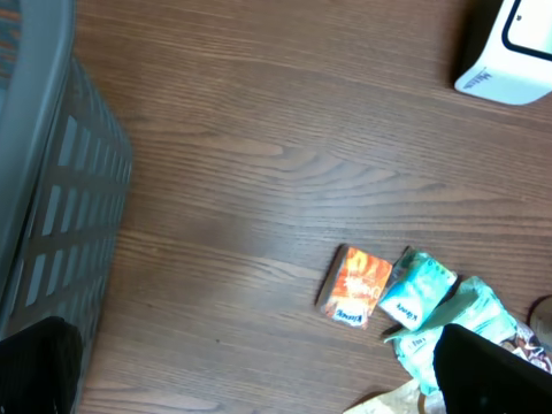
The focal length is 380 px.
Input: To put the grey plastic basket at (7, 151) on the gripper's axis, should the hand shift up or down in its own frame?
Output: up
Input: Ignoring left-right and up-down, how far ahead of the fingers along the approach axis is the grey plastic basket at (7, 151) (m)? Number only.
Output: 0.041
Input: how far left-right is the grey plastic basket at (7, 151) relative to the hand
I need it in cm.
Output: left 7.6
